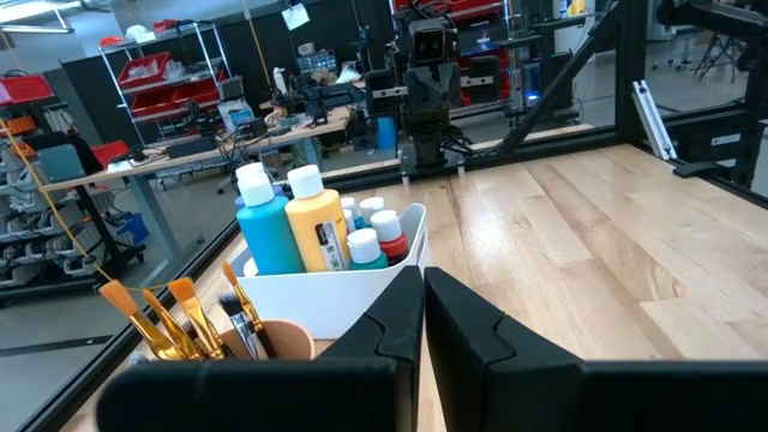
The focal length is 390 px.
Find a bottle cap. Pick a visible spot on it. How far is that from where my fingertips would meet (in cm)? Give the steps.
Where the fingertips would meet: pixel (423, 287), depth ≈ 11.0 cm
Bottle cap: pixel (305, 180), depth ≈ 33.0 cm
Forward = object depth - fingertip depth = 33.0 - 11.0 = 22.0 cm
Right of the fingertips ≈ -8.0 cm
Down from the fingertips ≈ -5.2 cm
Total distance = sqrt(forward^2 + right^2 + down^2) = sqrt(22.0^2 + (-8.0)^2 + (-5.2)^2) = 24.0 cm
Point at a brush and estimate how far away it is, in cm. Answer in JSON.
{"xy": [113, 289], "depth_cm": 17.7}
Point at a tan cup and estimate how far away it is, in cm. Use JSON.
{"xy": [292, 341], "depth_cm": 20.7}
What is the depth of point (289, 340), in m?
0.21
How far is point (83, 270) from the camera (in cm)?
251.7
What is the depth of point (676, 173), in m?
0.55
